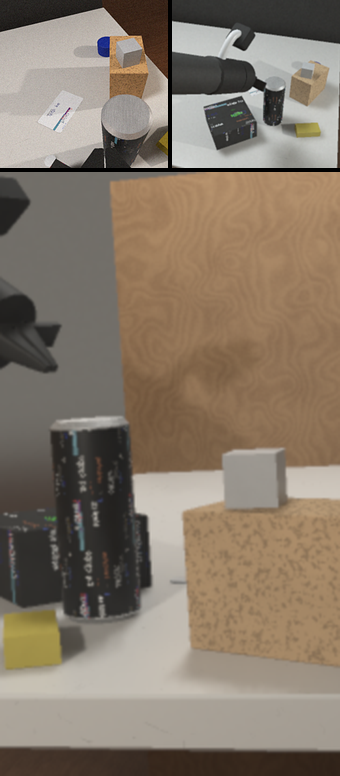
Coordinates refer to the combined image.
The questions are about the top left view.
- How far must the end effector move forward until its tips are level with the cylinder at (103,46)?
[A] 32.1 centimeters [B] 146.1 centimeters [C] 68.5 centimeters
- A
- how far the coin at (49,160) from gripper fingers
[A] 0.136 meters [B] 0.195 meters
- B
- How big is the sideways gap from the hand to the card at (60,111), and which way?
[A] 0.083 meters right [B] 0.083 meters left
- B
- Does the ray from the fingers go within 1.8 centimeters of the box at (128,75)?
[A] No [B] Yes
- A
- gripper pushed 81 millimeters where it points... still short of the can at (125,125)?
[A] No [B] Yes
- A
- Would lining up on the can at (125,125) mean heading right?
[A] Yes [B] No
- A
